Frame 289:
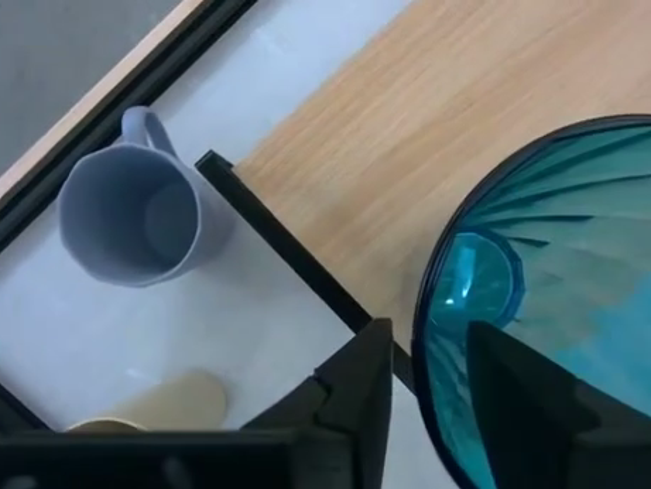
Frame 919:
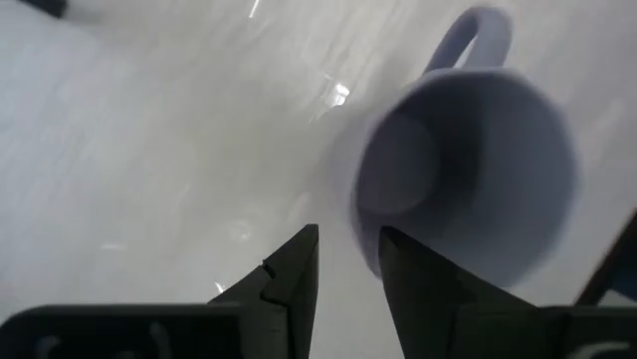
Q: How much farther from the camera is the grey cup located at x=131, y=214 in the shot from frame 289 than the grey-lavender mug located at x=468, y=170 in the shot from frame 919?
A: 16.5cm
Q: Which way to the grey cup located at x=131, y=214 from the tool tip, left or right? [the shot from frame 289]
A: left
